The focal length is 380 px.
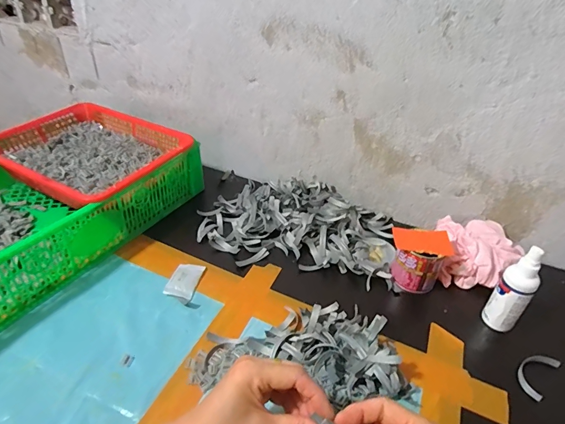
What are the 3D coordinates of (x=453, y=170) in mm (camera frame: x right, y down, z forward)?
(277, -67, 606)

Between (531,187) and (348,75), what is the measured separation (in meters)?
0.33

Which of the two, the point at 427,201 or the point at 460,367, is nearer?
the point at 460,367

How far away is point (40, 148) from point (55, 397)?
18.86 inches

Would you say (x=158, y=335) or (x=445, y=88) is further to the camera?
(x=445, y=88)

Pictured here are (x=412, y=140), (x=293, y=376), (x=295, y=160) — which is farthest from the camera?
(x=295, y=160)

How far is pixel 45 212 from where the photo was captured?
62.9cm

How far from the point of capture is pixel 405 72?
1.835 ft

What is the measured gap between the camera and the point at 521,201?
0.58m

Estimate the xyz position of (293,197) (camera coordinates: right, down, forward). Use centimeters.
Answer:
(1.9, -2.6, 65.2)

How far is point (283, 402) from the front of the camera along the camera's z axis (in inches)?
13.73

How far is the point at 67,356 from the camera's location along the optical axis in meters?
0.43

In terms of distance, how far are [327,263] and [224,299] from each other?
0.549 feet

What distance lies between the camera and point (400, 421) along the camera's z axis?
0.31 meters

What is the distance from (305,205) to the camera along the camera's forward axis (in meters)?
0.64

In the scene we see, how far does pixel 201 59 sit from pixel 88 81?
0.33 meters

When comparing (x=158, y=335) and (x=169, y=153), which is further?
(x=169, y=153)

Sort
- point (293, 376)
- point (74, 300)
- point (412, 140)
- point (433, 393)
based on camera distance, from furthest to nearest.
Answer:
point (412, 140) > point (74, 300) > point (433, 393) > point (293, 376)

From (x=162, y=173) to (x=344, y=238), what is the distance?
323 mm

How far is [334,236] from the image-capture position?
610 mm

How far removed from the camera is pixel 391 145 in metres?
0.63

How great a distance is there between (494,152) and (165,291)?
523mm

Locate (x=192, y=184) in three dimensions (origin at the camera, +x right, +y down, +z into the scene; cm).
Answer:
(-17.2, -5.2, 71.5)
